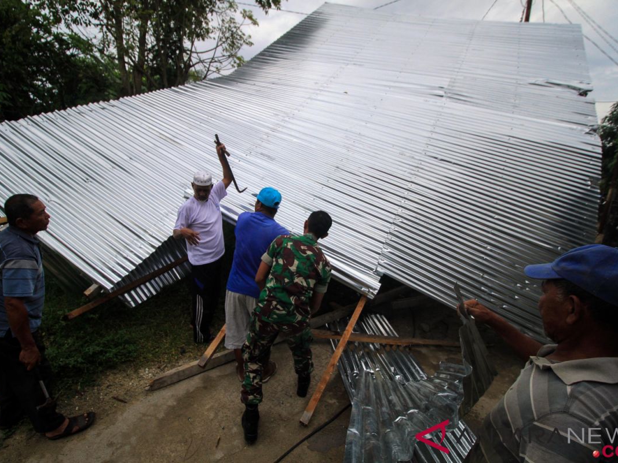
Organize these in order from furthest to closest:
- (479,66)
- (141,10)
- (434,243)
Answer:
(141,10) > (479,66) > (434,243)

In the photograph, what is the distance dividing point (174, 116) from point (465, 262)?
5.13 meters

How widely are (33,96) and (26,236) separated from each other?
38.1 feet

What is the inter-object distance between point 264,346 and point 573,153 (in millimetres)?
5231

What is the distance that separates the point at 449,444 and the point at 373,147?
388 cm

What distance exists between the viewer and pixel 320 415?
3224 millimetres

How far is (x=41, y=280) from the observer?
257 centimetres

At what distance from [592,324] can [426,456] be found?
6.34ft

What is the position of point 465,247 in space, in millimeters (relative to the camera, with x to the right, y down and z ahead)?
(1830, 187, 4065)

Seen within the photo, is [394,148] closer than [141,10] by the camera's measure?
Yes

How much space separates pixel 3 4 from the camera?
29.6ft

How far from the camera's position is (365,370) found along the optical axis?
3425mm

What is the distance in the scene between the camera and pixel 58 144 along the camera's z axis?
4896 millimetres

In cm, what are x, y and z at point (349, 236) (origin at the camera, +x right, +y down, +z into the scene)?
(46, 6, 392)

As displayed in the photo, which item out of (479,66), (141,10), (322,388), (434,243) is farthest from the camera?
(141,10)

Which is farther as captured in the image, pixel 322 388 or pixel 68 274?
pixel 68 274

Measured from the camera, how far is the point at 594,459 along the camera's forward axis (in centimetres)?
109

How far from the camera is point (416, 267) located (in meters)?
3.79

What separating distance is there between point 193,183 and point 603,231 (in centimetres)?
1258

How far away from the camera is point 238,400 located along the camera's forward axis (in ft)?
10.9

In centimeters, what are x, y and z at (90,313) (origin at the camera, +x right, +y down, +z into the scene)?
(-267, 101, 416)

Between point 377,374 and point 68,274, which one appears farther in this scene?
point 68,274
